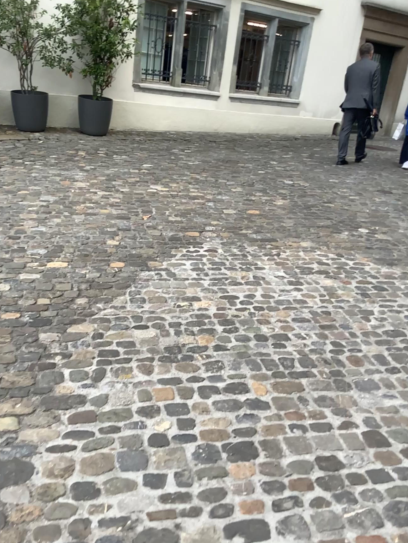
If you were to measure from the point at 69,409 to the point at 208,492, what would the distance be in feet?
2.11

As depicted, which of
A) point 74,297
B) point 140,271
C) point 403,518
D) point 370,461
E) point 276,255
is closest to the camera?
point 403,518

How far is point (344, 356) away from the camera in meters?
2.48

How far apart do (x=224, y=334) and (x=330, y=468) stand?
935 mm

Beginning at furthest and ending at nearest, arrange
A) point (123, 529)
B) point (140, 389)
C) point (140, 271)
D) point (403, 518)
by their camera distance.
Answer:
1. point (140, 271)
2. point (140, 389)
3. point (403, 518)
4. point (123, 529)

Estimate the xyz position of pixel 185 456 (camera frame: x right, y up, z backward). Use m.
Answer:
(-0.07, -0.65, -1.75)

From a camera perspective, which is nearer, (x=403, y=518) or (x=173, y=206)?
(x=403, y=518)

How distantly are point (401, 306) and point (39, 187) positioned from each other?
138 inches

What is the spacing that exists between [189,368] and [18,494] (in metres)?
0.91

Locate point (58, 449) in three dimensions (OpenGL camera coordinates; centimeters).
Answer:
(-51, -62, -172)

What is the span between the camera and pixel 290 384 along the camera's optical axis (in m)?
2.21

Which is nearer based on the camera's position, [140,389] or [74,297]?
[140,389]

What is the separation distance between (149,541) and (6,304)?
165 cm

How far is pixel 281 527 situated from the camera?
1.51 m

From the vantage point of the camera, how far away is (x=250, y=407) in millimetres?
2027

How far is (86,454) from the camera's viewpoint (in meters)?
1.71

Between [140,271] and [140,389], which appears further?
[140,271]

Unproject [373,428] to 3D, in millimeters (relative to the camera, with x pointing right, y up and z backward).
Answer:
(671, -626, -1979)

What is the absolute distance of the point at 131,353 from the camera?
2.32m

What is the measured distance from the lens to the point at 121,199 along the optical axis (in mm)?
4726

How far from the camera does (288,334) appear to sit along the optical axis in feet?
8.59

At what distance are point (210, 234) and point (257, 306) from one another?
1257mm

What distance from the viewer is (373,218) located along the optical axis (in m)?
4.93
